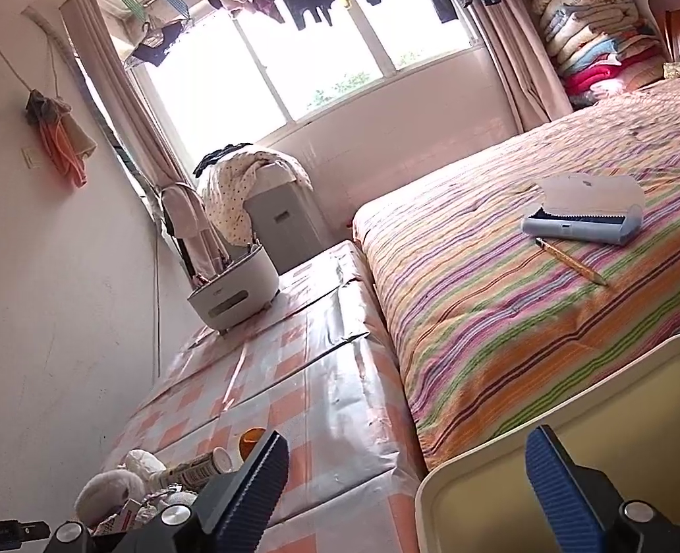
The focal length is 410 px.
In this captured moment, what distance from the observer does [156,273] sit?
1.54 m

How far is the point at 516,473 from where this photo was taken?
20.4cm

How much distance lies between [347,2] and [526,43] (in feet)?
4.05

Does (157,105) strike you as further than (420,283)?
Yes

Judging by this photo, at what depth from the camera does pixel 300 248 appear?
228.7cm

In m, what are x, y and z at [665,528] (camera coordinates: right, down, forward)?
(0.063, 0.049, 0.048)

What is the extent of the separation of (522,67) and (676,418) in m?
2.83

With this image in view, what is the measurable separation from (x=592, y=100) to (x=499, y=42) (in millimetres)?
755

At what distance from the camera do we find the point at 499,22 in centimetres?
225.3

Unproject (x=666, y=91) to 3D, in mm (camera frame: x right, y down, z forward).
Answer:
(1173, -767, 1048)

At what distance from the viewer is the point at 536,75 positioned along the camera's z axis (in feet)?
7.54

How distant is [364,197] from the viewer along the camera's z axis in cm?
278.5

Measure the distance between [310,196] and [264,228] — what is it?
1.140 ft

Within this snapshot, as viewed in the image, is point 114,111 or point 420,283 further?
point 114,111

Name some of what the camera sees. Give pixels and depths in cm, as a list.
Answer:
- cream bin [657,473]: 19.7 cm

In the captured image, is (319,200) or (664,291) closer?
(664,291)

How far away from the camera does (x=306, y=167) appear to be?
272.8 centimetres

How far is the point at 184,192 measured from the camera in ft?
5.72
